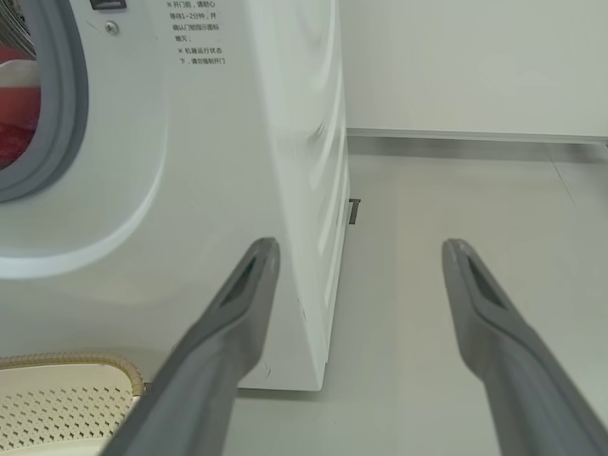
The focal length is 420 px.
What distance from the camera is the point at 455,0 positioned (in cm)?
65.9

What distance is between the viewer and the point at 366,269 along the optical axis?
66.3 centimetres

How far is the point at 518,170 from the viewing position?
32.63 inches

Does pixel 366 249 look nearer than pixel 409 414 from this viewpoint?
No

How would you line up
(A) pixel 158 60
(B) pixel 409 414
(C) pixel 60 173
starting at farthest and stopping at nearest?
(B) pixel 409 414, (C) pixel 60 173, (A) pixel 158 60

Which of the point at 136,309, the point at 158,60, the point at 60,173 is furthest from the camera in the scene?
the point at 136,309

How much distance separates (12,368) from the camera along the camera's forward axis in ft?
1.406

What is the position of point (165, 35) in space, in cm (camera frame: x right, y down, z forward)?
(-7.7, -10.8, 23.7)

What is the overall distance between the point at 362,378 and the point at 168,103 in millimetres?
399

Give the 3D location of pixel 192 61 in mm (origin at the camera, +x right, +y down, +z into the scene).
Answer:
(-64, -96, 244)

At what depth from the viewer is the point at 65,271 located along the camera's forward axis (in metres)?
0.390

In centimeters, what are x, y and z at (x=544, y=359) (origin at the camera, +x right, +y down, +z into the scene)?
(4.1, 2.3, 6.9)

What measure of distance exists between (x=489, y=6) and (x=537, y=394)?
76.1 centimetres

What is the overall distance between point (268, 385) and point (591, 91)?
0.743 meters

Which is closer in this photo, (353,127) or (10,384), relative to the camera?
(10,384)

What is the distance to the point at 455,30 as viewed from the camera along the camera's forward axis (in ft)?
2.266

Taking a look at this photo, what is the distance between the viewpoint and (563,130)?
0.772 metres

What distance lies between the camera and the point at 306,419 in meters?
0.487

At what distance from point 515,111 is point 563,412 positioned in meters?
0.839

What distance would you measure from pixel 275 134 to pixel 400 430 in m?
0.367

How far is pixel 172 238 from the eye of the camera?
343mm

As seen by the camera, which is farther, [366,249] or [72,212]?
[366,249]

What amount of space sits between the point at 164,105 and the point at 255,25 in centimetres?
7.9
